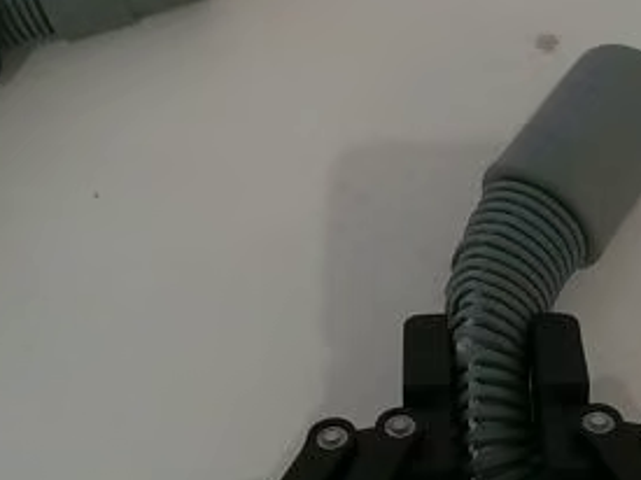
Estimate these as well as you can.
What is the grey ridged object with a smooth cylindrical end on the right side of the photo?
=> It looks like a flexible corrugated hose with a smooth end fitting.
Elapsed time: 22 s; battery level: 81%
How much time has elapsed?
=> The elapsed time is 22 seconds.
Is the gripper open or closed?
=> Partly closed, around something
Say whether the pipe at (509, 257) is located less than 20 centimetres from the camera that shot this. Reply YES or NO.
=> YES
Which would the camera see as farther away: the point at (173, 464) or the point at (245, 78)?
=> the point at (245, 78)
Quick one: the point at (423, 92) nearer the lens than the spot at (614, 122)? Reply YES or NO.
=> NO
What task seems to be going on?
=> Gripping or handling a flexible hose
